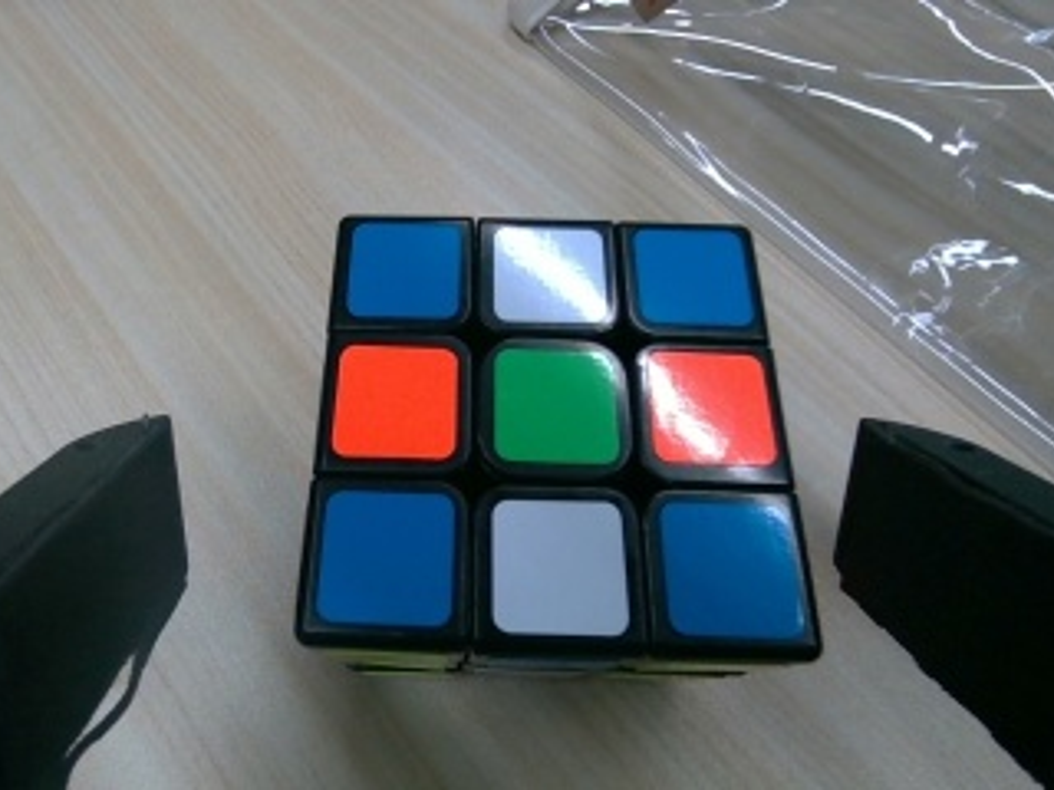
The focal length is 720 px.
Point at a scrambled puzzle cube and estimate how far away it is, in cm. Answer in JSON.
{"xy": [558, 521], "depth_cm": 8.0}
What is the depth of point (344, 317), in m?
0.091
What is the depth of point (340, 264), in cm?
9.4
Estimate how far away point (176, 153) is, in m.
0.175
